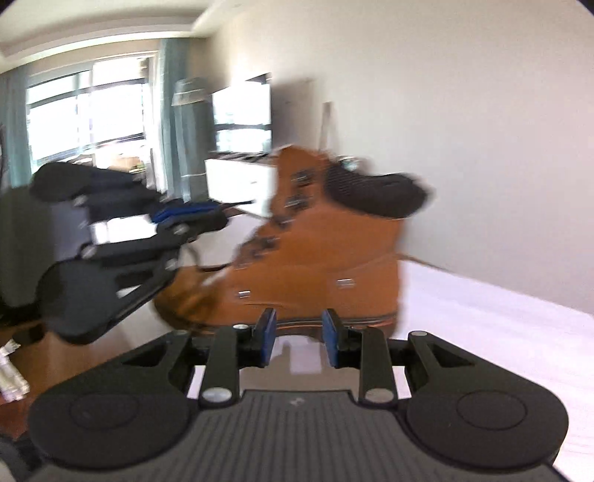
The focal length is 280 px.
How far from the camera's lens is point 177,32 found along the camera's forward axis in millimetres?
2345

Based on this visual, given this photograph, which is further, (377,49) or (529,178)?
(377,49)

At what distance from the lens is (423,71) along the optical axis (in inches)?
47.58

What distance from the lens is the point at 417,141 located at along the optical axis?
141.5cm

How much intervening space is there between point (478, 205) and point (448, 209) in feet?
0.635

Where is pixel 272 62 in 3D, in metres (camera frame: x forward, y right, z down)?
(2.059, -0.245, -1.727)

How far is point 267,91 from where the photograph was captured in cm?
202.4

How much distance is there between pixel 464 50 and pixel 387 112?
2.153 ft

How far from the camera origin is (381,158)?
64.91 inches

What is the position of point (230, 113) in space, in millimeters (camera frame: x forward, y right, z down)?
(2598, -732, -1484)

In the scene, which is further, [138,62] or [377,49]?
[138,62]

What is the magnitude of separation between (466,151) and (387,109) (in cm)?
56.7

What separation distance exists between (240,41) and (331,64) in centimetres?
141.5

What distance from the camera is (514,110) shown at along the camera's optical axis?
0.903m

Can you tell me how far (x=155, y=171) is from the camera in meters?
3.456

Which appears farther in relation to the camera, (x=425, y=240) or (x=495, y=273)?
(x=425, y=240)

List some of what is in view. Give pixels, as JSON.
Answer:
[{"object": "table", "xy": [501, 334]}, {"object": "boot", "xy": [327, 252]}]

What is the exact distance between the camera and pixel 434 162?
1.389 metres
